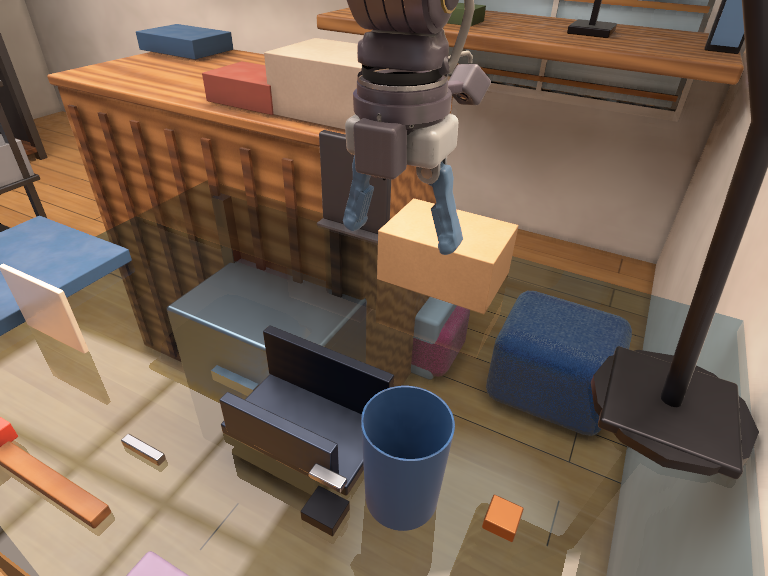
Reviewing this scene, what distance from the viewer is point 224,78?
1064 mm

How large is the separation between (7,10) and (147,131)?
323.1cm

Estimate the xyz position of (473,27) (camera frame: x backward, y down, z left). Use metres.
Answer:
(-1.692, -0.867, -0.298)

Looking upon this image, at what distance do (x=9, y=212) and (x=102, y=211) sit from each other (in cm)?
153.5

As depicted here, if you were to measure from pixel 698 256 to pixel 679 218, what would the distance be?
2.549 feet

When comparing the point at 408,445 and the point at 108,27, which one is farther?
the point at 108,27

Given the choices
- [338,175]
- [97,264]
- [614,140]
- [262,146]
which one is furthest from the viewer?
[614,140]

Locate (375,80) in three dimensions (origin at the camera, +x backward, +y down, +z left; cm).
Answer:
(-33.5, -13.7, 0.6)

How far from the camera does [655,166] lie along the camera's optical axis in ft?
7.066

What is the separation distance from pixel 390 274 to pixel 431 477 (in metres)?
0.449

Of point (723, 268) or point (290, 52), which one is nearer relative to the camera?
point (723, 268)

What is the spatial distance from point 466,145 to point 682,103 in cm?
92.6

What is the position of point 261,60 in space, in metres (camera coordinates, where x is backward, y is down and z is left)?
(-1.464, -0.655, 0.353)

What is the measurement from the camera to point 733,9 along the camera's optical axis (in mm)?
1400

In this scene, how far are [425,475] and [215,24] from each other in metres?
3.022

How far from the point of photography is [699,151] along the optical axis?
2.050m

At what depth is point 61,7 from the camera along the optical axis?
3.309m

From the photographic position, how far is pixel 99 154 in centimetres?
136.1

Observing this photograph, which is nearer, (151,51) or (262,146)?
(262,146)

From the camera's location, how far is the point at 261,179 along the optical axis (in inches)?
44.48

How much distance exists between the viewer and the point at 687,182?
2.128 m

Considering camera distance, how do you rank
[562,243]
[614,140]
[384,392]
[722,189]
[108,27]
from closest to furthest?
[384,392], [722,189], [614,140], [562,243], [108,27]

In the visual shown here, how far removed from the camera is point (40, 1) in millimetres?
3371
